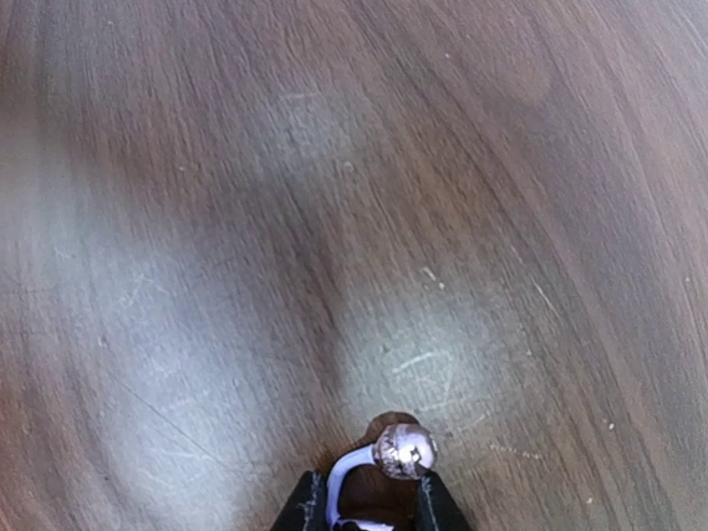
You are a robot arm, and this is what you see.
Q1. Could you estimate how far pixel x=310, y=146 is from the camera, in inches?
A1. 4.2 in

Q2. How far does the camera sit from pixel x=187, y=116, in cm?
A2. 10.7 cm

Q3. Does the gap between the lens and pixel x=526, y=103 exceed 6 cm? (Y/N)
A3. Y

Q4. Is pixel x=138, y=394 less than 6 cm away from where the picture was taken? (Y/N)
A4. N

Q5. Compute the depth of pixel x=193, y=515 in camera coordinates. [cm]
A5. 9.2 cm

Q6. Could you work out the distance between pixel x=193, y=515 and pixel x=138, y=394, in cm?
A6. 3.5 cm

